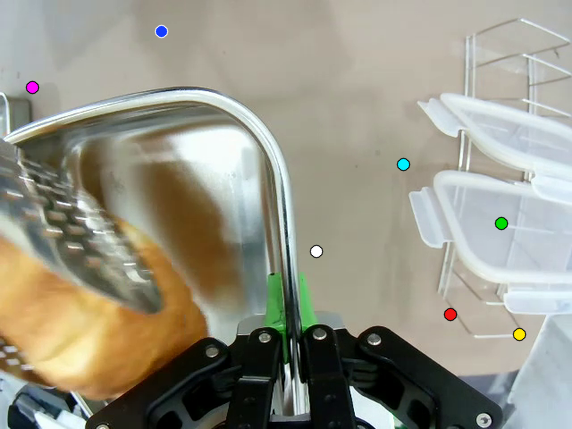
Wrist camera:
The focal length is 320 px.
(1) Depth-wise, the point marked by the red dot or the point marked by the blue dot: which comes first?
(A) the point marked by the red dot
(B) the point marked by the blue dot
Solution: B
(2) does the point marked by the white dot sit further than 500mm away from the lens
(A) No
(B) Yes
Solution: A
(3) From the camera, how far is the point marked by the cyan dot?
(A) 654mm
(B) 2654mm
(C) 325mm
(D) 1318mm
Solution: C
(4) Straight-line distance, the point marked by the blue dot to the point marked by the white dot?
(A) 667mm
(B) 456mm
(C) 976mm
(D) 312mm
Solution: D
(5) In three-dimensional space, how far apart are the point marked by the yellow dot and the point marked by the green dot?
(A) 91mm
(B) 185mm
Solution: B
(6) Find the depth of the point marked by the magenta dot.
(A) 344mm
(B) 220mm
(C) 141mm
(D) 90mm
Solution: A
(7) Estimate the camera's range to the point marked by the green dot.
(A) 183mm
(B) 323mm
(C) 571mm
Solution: B
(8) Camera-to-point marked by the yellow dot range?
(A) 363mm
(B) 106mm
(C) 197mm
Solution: A
